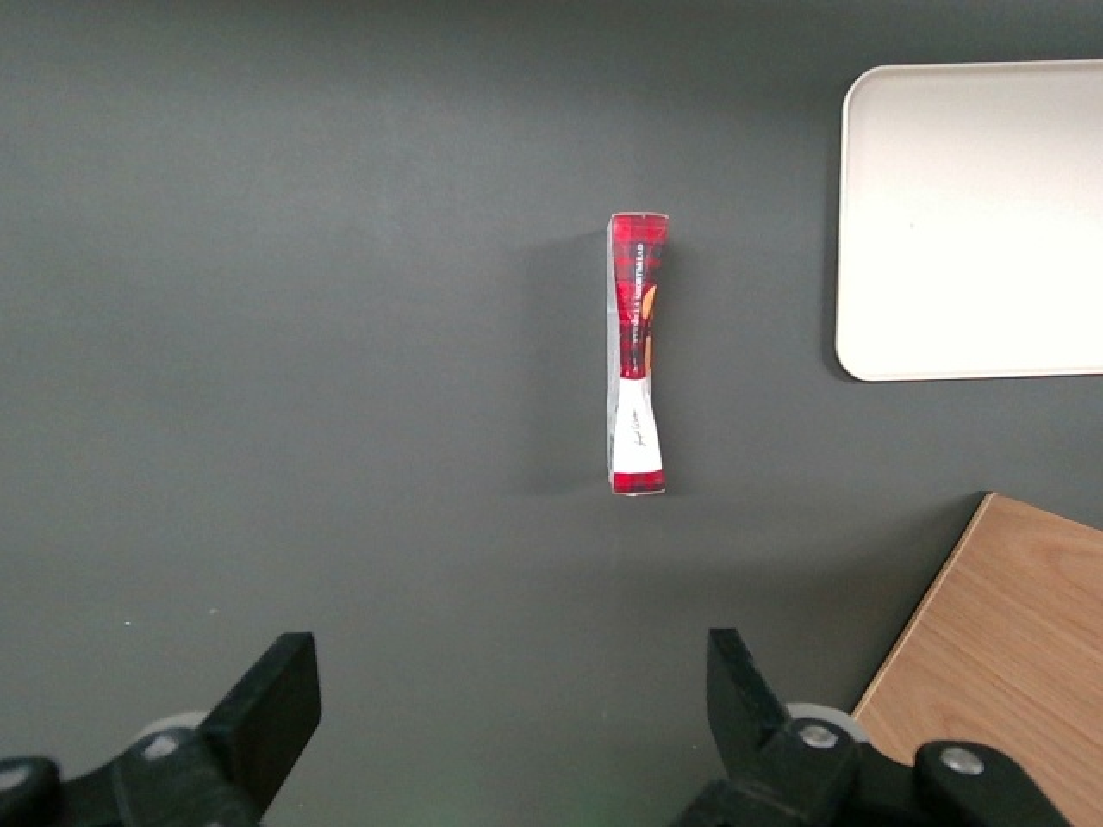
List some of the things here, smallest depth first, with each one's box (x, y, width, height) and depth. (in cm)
red white snack packet: [607, 212, 62, 282], 47.8 cm
brown wooden board: [855, 494, 248, 333], 52.5 cm
white tray: [836, 60, 267, 321], 58.1 cm

